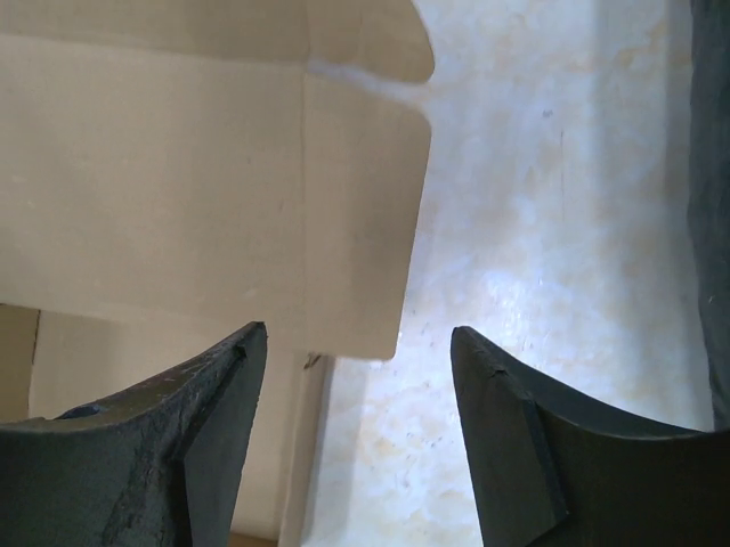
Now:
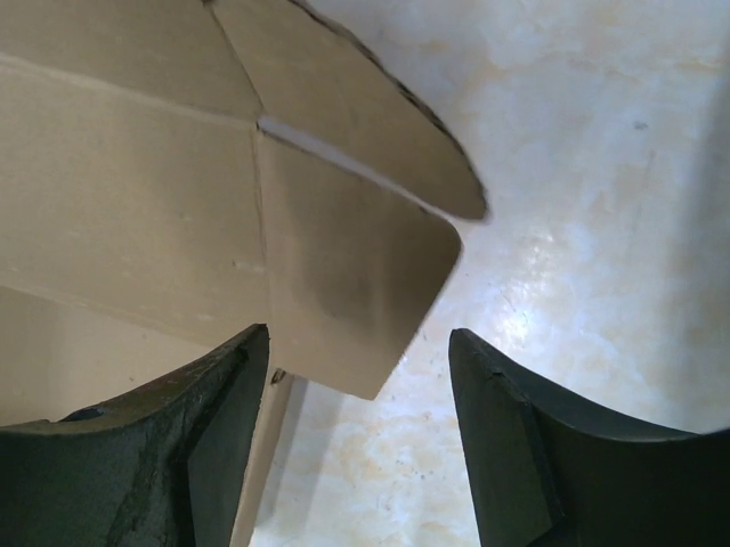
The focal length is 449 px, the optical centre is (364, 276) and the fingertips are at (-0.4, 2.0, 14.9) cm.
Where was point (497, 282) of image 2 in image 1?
[466, 252]
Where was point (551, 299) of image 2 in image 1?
[511, 258]
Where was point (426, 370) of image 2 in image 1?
[419, 341]
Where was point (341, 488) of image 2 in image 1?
[361, 472]
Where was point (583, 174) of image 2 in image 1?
[514, 155]
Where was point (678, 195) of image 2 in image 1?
[587, 160]
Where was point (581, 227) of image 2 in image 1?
[521, 196]
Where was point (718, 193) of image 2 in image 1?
[616, 154]
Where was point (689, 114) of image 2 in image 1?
[580, 100]
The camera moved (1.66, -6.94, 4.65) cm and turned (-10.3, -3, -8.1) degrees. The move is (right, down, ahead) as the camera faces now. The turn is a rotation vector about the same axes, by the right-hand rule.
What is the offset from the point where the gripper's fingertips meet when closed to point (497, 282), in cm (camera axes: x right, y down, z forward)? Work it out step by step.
Same point in image 1: (466, 252)
Lens distortion: small
Without the rotation = (466, 252) rotated by (10.3, 3, 8.1) degrees = (502, 186)
Shift in y = 186 − 282 = -96 px
Pixels from centre = 186 − 276 = -90 px
Depth = (focal length × move down − pixels from centre × move ahead) ÷ shift = (449 × (-6.94) − (-90) × 4.65) ÷ (-96) = (-3116.06 − (-418.5)) ÷ (-96) = -2697.56 ÷ (-96) = 28.1 cm
Right of the camera = (x − centre x) × depth ÷ focal length = (497 − 364) × 28.1 ÷ 449 = 8.3 cm
Down from the camera = (y − centre y) × depth ÷ focal length = (282 − 276) × 28.1 ÷ 449 = 0.4 cm
Offset = (right, down, depth) − fingertips = (8.3, 0.4, 28.1) − (-0.4, 2.0, 14.9) = (8.7, -1.6, 13.2) cm
If I closed now, would that point be between the fingertips? no
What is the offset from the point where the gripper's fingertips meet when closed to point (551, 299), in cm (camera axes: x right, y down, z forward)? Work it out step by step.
Same point in image 1: (511, 258)
Lens distortion: small
Without the rotation = (511, 258) rotated by (10.3, 3, 8.1) degrees = (548, 199)
Shift in y = 199 − 299 = -100 px
Pixels from centre = 199 − 276 = -77 px
Depth = (focal length × move down − pixels from centre × move ahead) ÷ shift = (449 × (-6.94) − (-77) × 4.65) ÷ (-100) = (-3116.06 − (-358.05)) ÷ (-100) = -2758.01 ÷ (-100) = 27.6 cm
Right of the camera = (x − centre x) × depth ÷ focal length = (551 − 364) × 27.6 ÷ 449 = 11.5 cm
Down from the camera = (y − centre y) × depth ÷ focal length = (299 − 276) × 27.6 ÷ 449 = 1.4 cm
Offset = (right, down, depth) − fingertips = (11.5, 1.4, 27.6) − (-0.4, 2.0, 14.9) = (11.9, -0.6, 12.7) cm
If I closed now, would that point be between the fingertips? no
